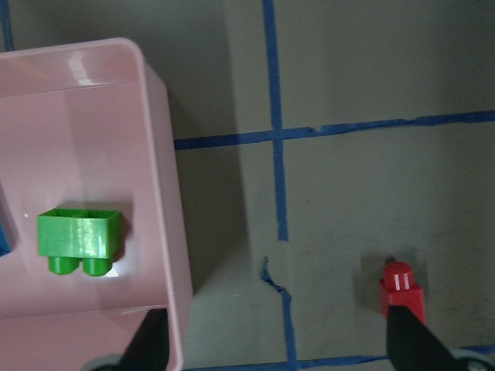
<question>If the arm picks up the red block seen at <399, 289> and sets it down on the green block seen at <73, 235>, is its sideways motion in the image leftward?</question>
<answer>Yes.</answer>
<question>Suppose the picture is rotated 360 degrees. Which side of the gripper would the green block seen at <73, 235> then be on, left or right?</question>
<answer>Left.</answer>
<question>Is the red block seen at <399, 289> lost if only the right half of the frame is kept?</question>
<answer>No.</answer>
